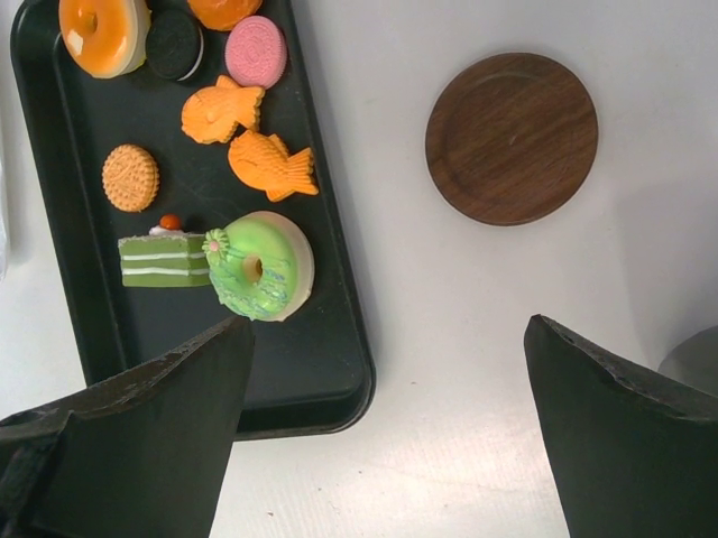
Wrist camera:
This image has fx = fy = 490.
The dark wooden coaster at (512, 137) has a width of 0.089 m.
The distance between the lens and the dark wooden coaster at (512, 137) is 0.251 m.
